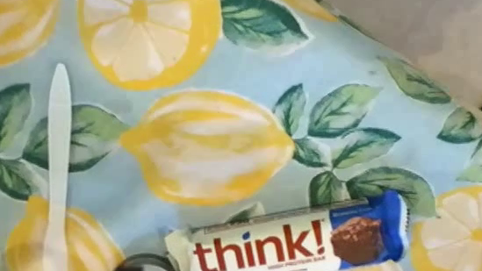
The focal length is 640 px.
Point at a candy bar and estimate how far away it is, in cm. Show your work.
Location: (315, 240)
Edges: (177, 265), (407, 222)
Size in the image = √((407 − 177)² + (265 − 222)²) = 234 px
Real size ≈ 13.1 cm
Depth = focal length × real size / size in the image = 640 × 13.1 / 234 = 35.8 cm
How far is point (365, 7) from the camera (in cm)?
108.1
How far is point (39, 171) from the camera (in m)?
0.362
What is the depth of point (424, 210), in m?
0.368
